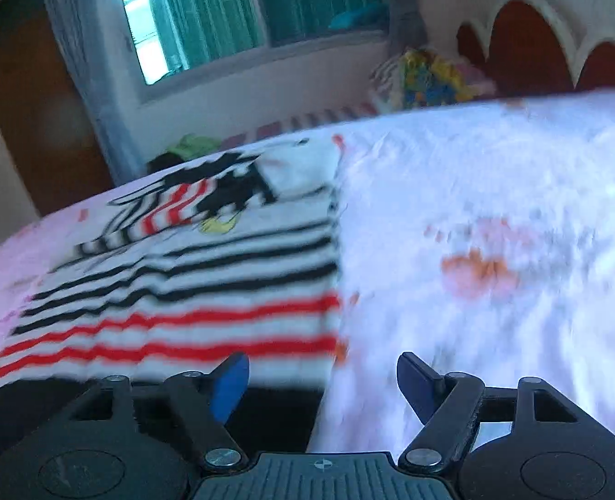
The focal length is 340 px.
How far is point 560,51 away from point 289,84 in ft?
4.746

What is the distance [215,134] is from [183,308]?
1.870 meters

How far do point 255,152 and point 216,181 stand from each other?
0.388 feet

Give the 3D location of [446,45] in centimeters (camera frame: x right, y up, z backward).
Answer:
(81.3, 125.7, -166.3)

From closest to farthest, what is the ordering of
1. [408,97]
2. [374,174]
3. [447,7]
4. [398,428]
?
[398,428] → [374,174] → [408,97] → [447,7]

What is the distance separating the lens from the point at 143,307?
0.976 ft

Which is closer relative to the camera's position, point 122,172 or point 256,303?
point 256,303

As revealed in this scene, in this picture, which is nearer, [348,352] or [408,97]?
[348,352]

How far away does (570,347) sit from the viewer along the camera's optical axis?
0.146 metres

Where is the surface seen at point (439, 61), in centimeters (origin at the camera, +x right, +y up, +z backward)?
(56.8, 84.7, -125.3)

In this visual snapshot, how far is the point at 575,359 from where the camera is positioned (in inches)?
5.51

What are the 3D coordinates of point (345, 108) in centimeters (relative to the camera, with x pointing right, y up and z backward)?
(20.7, 80.1, -179.7)

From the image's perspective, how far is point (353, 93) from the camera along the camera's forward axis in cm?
186.3

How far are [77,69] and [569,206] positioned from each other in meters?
2.266

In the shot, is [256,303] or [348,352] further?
[256,303]

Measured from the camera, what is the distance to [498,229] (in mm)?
248

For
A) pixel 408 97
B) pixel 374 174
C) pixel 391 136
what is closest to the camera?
pixel 374 174

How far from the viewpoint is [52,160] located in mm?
1798

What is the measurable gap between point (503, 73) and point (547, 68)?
33.3 cm

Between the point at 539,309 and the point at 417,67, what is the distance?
1.449m

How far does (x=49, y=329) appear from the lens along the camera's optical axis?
0.317 meters

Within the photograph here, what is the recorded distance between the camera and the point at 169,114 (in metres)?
1.838

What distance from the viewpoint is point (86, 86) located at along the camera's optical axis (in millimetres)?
1514
